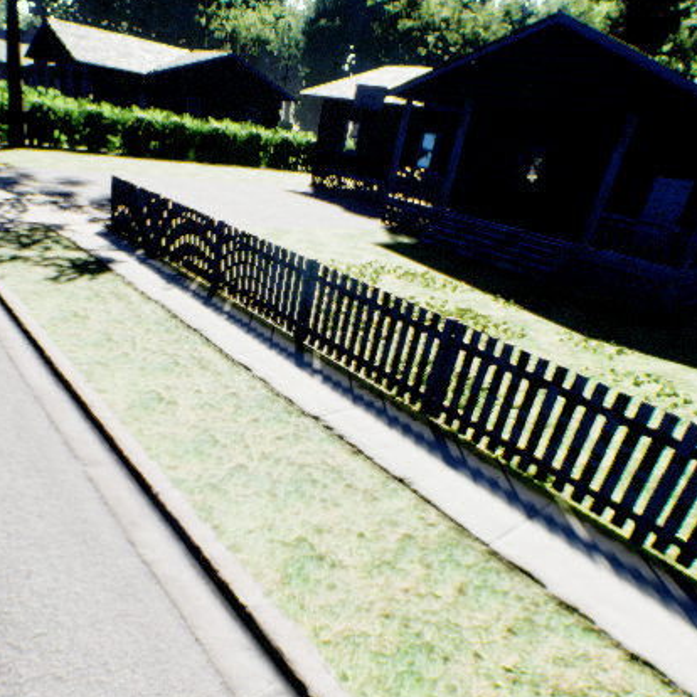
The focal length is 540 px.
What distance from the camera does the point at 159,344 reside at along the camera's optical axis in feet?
22.9

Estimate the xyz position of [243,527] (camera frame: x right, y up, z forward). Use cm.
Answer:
(-85, -143, 416)

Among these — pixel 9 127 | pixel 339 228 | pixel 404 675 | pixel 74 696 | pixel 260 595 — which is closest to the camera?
pixel 74 696

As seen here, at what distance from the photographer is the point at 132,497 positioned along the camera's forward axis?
4.34m

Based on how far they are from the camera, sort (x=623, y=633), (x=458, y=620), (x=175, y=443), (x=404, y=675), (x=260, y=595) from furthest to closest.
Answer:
1. (x=175, y=443)
2. (x=623, y=633)
3. (x=458, y=620)
4. (x=260, y=595)
5. (x=404, y=675)

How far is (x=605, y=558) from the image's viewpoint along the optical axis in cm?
490

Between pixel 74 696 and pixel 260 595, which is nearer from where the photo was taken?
pixel 74 696

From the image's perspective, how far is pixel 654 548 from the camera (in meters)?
5.21

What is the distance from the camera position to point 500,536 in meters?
4.84

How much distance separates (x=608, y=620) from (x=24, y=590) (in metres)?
4.17

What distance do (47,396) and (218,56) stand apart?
37.5 meters

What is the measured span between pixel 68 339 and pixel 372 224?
15668mm

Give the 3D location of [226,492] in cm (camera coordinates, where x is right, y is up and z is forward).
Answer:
(-107, -124, 451)

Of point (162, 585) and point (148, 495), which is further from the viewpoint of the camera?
point (148, 495)

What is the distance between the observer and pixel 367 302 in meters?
7.27

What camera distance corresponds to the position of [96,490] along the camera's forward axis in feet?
14.1

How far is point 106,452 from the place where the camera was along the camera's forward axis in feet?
15.8

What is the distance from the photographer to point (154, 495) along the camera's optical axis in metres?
4.34

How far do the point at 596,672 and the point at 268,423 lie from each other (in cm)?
345

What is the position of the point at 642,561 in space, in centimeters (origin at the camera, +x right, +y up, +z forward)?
(248, -184, 497)

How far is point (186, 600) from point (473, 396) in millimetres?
3904

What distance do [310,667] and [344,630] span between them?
38 centimetres

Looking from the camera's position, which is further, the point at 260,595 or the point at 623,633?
the point at 623,633
